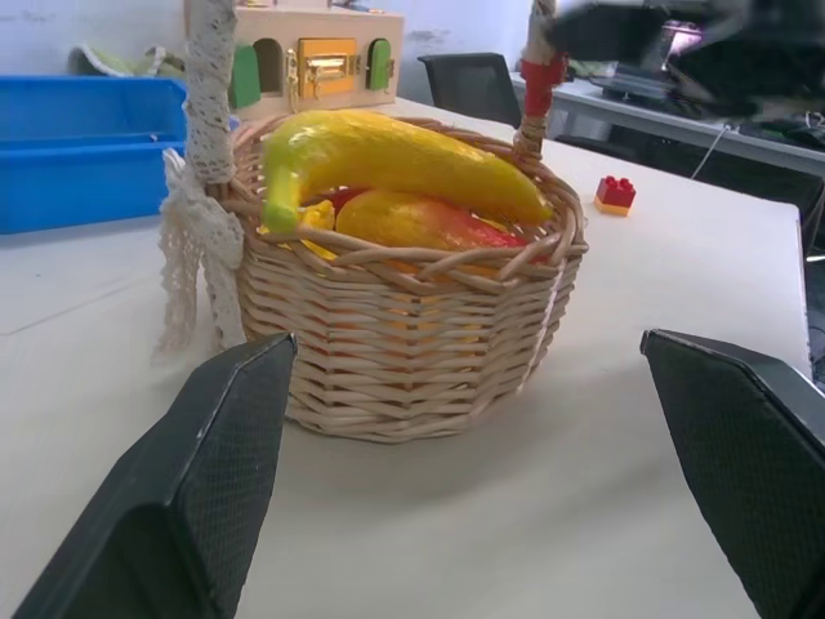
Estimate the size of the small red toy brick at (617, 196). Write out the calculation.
Physical size ≈ 4.1 cm
Edge pixels: (595, 191), (633, 200)
Size in the image = √((633 - 595)² + (200 - 191)²) = 39 px
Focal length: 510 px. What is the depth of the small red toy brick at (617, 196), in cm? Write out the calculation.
Depth = focal length × physical size / size in the image = 510 × 4.1 / 39 = 53.6 cm
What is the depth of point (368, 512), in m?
0.213
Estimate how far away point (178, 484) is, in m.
0.057
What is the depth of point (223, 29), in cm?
16.4
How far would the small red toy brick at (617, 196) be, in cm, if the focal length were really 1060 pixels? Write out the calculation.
Depth = focal length × physical size / size in the image = 1060 × 4.1 / 39 = 111.4 cm
